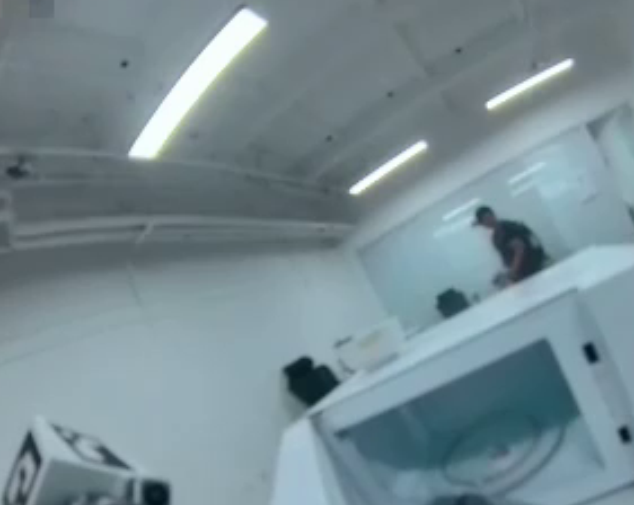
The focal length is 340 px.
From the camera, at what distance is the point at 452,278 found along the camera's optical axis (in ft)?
16.665

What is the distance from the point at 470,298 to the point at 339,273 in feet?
7.064

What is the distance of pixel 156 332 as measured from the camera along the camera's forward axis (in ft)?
10.543

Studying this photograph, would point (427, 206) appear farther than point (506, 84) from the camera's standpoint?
Yes

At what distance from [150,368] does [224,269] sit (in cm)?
150.8

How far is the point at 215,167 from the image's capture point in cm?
359.6

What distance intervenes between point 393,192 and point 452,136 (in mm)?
1315

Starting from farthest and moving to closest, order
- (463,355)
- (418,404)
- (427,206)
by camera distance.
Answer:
(427,206), (418,404), (463,355)

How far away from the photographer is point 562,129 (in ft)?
13.467

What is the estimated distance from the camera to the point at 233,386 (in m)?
3.340

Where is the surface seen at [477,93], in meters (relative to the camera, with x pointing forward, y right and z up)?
(4.684, 2.183, 2.512)

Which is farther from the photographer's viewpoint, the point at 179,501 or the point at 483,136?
the point at 483,136

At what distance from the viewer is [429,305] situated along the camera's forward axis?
17.329 feet

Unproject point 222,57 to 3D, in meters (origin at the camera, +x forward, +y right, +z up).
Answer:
(2.084, -0.614, 1.144)

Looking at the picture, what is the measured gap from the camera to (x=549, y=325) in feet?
0.832

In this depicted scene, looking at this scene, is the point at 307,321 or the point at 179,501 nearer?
the point at 179,501

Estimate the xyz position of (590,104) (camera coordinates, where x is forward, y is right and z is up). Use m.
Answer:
(3.853, 3.667, 2.447)

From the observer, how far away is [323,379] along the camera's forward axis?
10.552 feet

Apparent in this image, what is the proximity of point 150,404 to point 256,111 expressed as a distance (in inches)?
123.31

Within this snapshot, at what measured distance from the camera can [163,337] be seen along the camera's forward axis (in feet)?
10.569

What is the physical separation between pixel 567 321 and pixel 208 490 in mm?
3188

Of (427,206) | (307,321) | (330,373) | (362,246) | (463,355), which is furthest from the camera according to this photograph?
(362,246)

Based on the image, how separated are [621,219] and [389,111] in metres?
3.697
